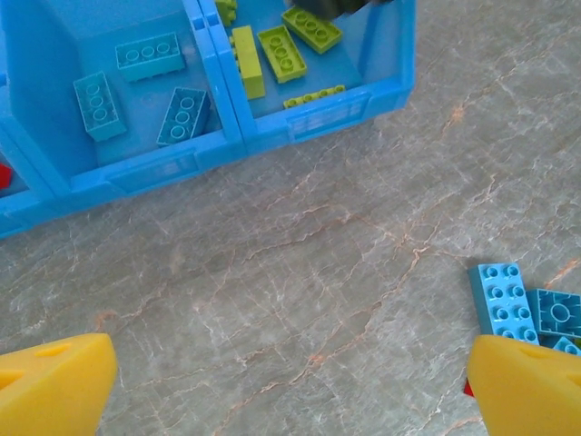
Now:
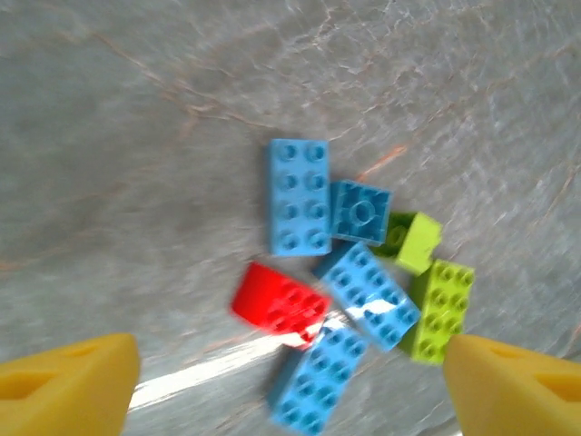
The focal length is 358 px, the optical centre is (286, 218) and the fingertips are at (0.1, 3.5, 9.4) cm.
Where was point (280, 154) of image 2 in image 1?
[486, 274]
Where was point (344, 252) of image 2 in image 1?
[552, 344]
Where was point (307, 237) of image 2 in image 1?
[520, 332]
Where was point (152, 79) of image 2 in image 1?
[389, 236]
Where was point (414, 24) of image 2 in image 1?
[559, 172]
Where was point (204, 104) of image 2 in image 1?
[422, 247]
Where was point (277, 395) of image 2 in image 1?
out of view
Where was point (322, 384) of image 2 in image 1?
out of view
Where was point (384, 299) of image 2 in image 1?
out of view
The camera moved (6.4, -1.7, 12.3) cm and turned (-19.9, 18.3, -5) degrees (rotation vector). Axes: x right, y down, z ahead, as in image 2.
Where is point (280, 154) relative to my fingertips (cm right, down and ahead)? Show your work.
In image 1: (486, 274)
Lens distortion: small
With the camera's turn undone = (486, 274) rotated by (19.9, -18.3, 5) degrees = (355, 159)
Disparity in x = 355 - 280 = 75 px
Pixels from centre = 355 - 286 = 69 px
Depth = (focal length × move right - pixels from centre × move ahead) / disparity = (358 × 6.4 - 69 × 12.3) / 75 = (2291.2 - 848.7) / 75 = 1442.5 / 75 = 19.2 cm
Right of the camera = (x - centre x) × depth / focal length = (280 - 286) × 19.2 / 358 = -0.3 cm
Down from the camera = (y - centre y) × depth / focal length = (154 - 218) × 19.2 / 358 = -3.4 cm
From the fingertips = (right, down, depth) - fingertips = (-0.3, -3.4, 19.2) - (0.1, 3.5, 9.4) = (-0.4, -6.9, 9.8) cm
Between the fingers? no
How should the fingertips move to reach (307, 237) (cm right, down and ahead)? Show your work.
In image 1: (520, 332)
Lens distortion: small
With the camera's turn undone = (520, 332) rotated by (19.9, -18.3, 5) degrees = (370, 209)
Disparity in x = 370 - 307 = 63 px
Pixels from centre = 370 - 286 = 84 px
Depth = (focal length × move right - pixels from centre × move ahead) / disparity = (358 × 6.4 - 84 × 12.3) / 63 = (2291.2 - 1033.2) / 63 = 1258 / 63 = 20.0 cm
Right of the camera = (x - centre x) × depth / focal length = (307 - 286) × 20.0 / 358 = 1.2 cm
Down from the camera = (y - centre y) × depth / focal length = (237 - 218) × 20.0 / 358 = 1.1 cm
From the fingertips = (right, down, depth) - fingertips = (1.2, 1.1, 20.0) - (0.1, 3.5, 9.4) = (1.1, -2.4, 10.6) cm
Between the fingers? no
